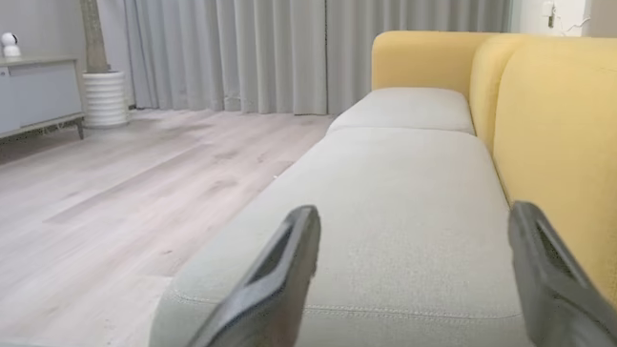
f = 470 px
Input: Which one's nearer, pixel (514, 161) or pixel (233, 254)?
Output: pixel (233, 254)
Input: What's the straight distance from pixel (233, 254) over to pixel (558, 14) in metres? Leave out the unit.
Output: 1.86
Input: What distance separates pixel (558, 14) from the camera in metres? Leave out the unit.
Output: 1.91
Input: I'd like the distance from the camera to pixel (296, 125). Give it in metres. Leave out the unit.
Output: 3.55
